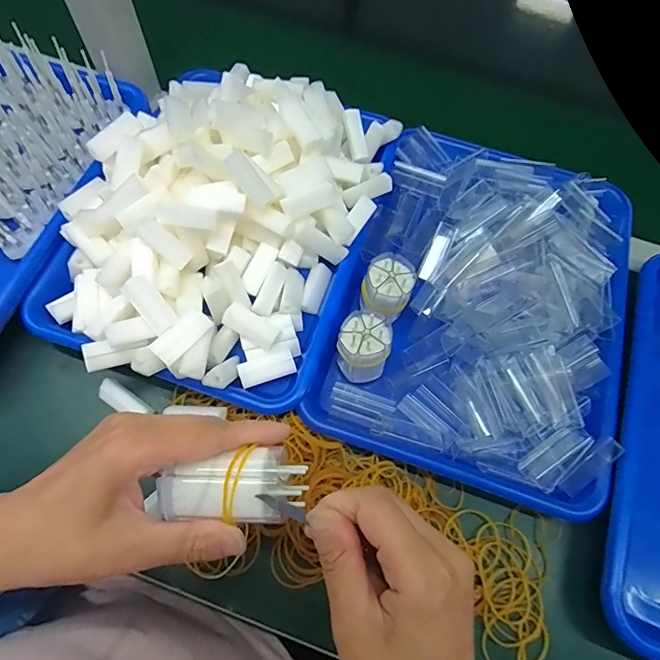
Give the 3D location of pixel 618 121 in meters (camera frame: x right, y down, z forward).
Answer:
(0.469, -0.340, 0.733)

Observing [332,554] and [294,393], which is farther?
[294,393]

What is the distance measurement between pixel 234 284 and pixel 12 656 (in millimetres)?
265

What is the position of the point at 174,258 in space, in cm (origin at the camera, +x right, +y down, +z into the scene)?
(-12.2, -5.6, 35.3)

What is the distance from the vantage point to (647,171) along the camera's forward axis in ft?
2.404

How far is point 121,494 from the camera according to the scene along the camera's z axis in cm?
21.1

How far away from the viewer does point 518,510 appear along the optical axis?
0.353m

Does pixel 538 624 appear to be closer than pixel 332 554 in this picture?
No

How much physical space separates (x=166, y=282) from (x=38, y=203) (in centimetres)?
16.9

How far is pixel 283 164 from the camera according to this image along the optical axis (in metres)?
0.388

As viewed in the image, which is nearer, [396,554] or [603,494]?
[396,554]

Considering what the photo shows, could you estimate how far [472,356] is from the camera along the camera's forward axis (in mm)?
378

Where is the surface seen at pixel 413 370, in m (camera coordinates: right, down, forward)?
(0.070, 0.034, 0.381)

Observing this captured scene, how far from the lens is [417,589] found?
0.617 ft

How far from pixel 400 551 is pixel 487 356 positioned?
0.217 m

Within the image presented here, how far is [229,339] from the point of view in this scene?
0.375 m

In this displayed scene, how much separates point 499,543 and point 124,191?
1.293ft

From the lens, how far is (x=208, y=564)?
325mm

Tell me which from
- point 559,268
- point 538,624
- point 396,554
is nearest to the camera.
point 396,554

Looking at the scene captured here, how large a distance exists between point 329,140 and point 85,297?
0.789 feet

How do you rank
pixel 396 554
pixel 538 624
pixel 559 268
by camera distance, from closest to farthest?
pixel 396 554 < pixel 538 624 < pixel 559 268

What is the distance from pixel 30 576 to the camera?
20.2cm

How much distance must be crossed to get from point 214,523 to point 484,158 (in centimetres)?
40.7
